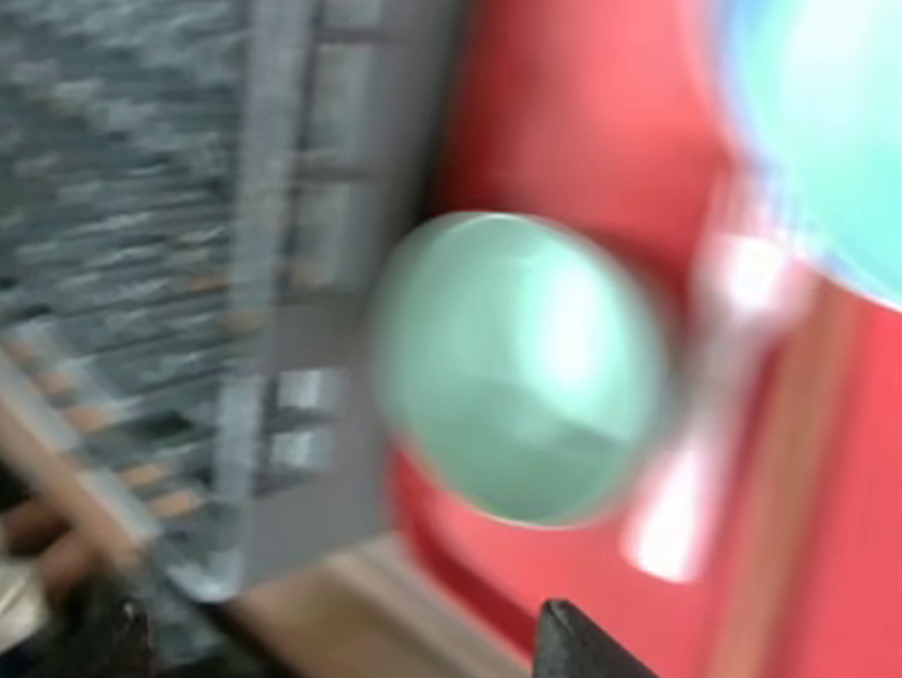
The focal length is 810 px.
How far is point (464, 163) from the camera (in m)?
0.338
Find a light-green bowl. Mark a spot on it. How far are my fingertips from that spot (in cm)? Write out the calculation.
Where the fingertips would meet: pixel (339, 637), depth ≈ 9.5 cm
Light-green bowl: pixel (524, 365), depth ≈ 34.5 cm
Forward = object depth − fingertip depth = 34.5 − 9.5 = 25.0 cm
Right of the fingertips ≈ 7.8 cm
Down from the fingertips ≈ -2.4 cm
Distance = √(forward² + right² + down²) = √(25.0² + 7.8² + (-2.4)²) = 26.3 cm
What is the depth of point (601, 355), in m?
0.315
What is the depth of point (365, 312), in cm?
35.5
